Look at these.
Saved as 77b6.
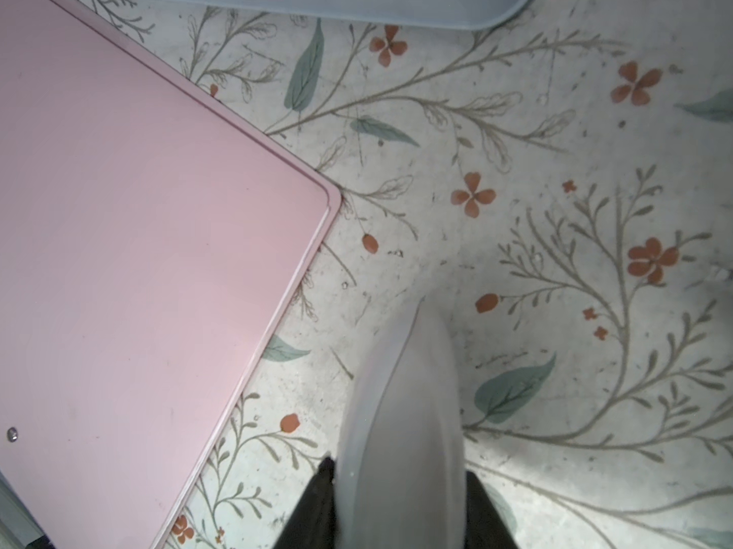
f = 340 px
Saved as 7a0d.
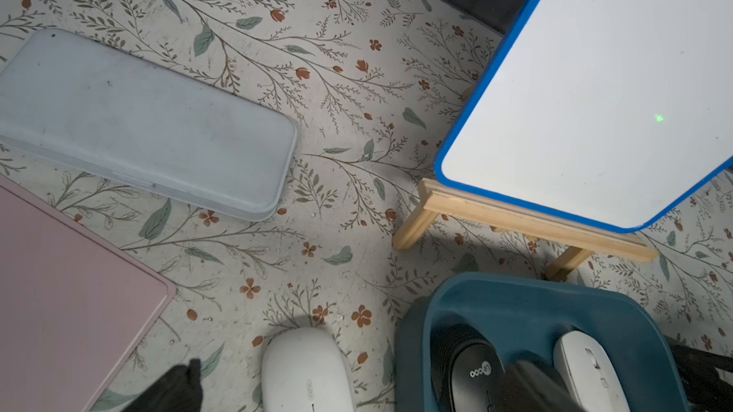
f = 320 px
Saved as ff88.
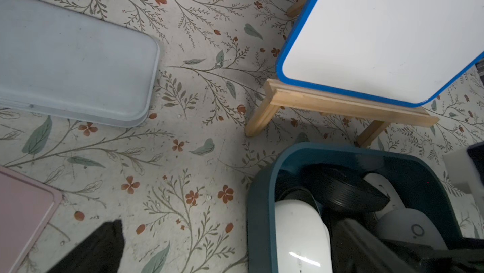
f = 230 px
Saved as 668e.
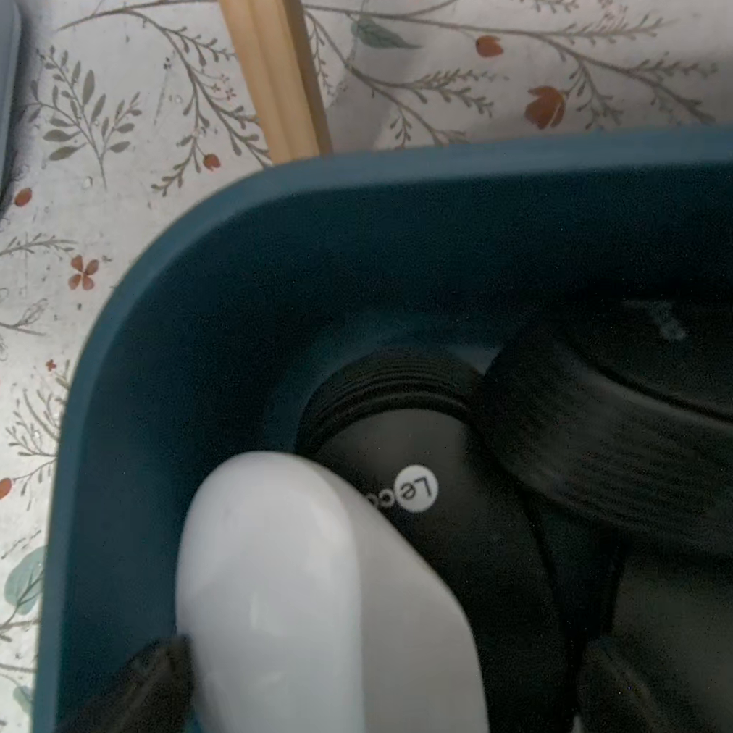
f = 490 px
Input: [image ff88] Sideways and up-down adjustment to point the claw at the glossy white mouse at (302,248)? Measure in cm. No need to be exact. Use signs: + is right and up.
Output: (6, -9)
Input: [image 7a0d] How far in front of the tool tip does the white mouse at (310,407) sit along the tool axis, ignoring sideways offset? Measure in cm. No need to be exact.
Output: 6
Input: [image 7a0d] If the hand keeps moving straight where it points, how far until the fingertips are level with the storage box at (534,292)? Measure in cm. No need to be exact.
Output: 14
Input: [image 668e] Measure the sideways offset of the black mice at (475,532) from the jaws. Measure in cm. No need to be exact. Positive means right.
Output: 2
